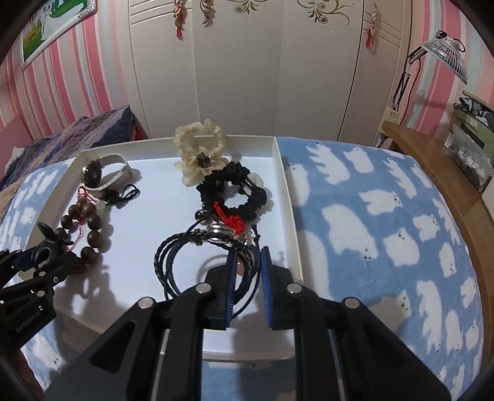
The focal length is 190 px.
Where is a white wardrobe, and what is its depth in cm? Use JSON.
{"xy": [273, 67], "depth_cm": 73.1}
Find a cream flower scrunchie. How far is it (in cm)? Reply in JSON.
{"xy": [187, 146], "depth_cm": 21.8}
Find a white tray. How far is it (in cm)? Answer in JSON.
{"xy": [96, 297], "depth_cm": 12.7}
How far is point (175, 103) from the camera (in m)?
0.837
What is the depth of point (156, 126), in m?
0.919
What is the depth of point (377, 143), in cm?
85.1
